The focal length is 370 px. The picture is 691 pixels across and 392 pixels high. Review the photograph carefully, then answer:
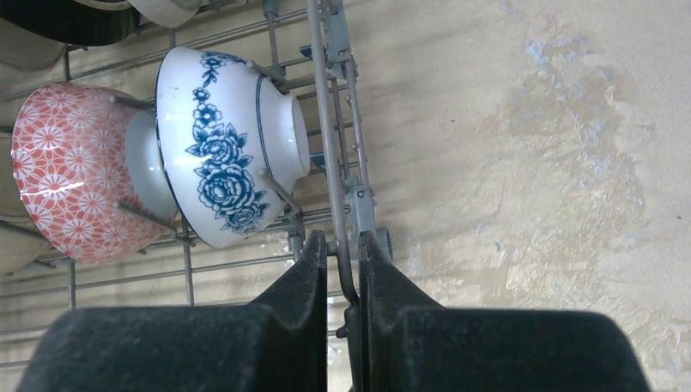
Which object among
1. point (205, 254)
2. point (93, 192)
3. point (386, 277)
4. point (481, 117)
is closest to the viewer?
point (386, 277)

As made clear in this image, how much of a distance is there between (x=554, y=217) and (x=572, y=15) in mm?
155

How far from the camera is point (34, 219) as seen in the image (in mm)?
186

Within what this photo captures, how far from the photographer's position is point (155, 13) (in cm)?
22.6

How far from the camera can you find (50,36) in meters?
0.239

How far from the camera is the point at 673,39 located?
262 mm

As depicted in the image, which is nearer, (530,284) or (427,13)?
(530,284)

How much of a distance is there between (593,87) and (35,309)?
0.509 metres

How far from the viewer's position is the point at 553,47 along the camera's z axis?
279mm

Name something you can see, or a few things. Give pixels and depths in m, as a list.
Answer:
- red patterned bowl (66, 178): 0.189 m
- blue-flowered bowl (223, 152): 0.177 m

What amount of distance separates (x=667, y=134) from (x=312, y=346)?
304 mm

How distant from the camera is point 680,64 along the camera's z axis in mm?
259

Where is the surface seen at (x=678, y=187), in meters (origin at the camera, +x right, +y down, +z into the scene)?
(0.227, -0.006, 0.248)

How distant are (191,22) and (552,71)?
0.302 m

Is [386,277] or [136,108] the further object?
[136,108]

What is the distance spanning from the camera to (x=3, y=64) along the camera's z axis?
0.243m

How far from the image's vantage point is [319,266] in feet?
0.345

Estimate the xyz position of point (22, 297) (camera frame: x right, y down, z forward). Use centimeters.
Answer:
(-30.2, 9.5, 34.7)
